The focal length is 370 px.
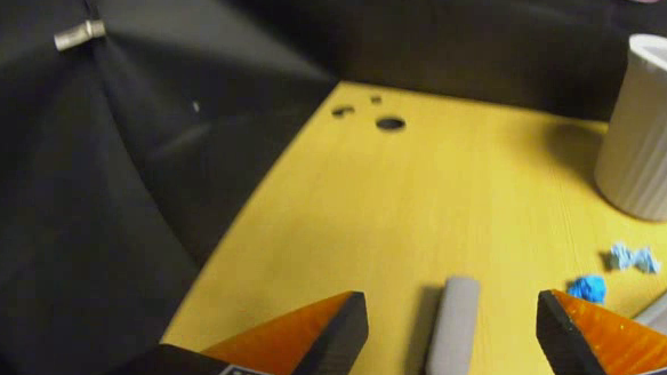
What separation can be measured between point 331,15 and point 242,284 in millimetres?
462

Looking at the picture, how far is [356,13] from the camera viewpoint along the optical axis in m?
0.516

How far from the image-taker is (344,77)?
0.657 meters

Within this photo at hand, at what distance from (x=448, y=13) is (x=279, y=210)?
41.1cm

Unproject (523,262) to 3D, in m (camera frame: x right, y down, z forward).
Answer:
(0.225, 0.114, 0.401)

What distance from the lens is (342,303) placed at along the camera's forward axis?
0.153 metres

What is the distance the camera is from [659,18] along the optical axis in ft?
1.077

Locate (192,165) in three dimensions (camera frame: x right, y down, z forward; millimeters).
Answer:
(-256, -34, 622)

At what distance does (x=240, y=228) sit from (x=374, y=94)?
0.395m

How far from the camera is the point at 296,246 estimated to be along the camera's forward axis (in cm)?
45.5

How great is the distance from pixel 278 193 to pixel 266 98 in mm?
249

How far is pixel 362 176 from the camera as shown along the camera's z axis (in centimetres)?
53.5

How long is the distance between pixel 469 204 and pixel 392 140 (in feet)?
0.600

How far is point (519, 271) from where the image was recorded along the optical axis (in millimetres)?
392

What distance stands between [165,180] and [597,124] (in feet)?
2.753

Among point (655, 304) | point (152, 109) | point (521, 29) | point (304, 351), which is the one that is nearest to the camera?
point (304, 351)

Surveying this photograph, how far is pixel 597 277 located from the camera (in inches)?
13.22

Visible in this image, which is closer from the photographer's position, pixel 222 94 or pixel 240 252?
pixel 240 252

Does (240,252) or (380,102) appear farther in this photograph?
(380,102)

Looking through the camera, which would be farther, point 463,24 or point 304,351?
point 463,24

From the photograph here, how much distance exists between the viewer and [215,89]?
62.8 centimetres

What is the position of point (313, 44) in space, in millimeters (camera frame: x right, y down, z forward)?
(-47, -275, 592)

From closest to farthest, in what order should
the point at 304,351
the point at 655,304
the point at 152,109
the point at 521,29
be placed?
the point at 304,351 < the point at 655,304 < the point at 521,29 < the point at 152,109
